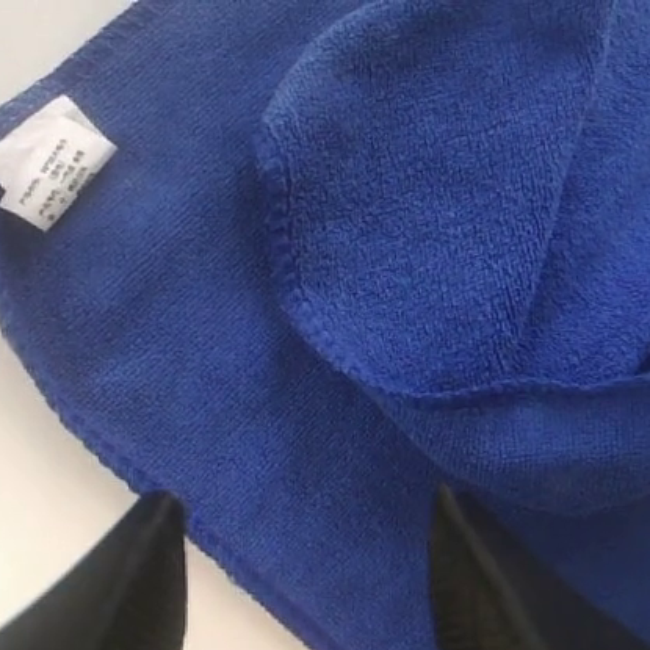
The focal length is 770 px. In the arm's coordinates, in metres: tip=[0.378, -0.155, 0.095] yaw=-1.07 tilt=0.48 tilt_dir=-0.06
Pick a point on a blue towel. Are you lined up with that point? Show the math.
Blue towel: at (495, 259)
Going straight down, the gripper lands at: (231, 487)
Error right in the picture ≈ 0.067 m
Error up in the picture ≈ 0.056 m
Picture right, in the arm's axes = (cos(yaw), sin(yaw)) = (cos(-1.07), sin(-1.07)) = (0.480, -0.877)
Picture up, in the arm's axes = (-sin(yaw), cos(yaw)) = (0.877, 0.480)
Move = error right × picture right + error up × picture up = 0.067 × (0.480, -0.877) + 0.056 × (0.877, 0.480) = (0.081, -0.032) m
Goal = tip + move = (0.378, -0.155) + (0.081, -0.032) = (0.459, -0.187) m
Distance to move = √(0.081² + (-0.032)²) = 0.087 m
Lined up (within 0.02 m)? 0.087 ≥ 0.02, so no
